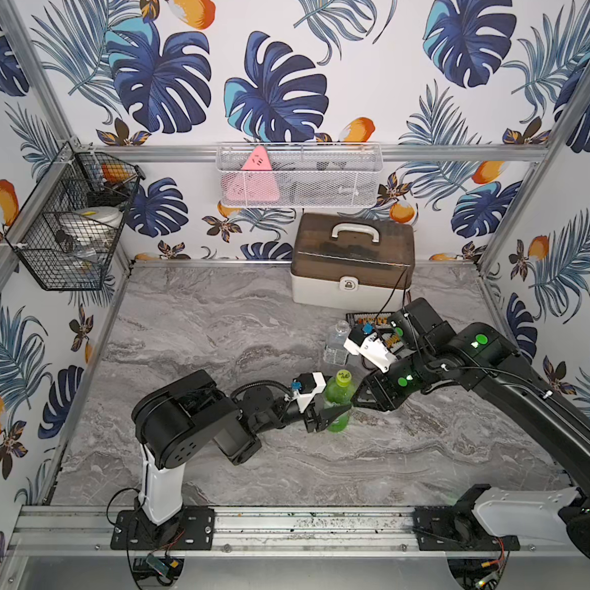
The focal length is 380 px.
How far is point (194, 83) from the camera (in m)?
0.839
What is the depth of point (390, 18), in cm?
74.5
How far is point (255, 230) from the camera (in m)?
1.192
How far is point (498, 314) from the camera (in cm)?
117.0
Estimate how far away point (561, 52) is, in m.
0.796
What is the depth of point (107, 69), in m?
0.817
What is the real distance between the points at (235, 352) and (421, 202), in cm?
68.6
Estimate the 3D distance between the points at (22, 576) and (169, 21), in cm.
111.4
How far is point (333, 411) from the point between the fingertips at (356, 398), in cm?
7.5
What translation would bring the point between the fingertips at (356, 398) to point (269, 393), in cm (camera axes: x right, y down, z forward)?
-16.3, -0.9, 0.5
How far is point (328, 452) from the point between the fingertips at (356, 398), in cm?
22.8
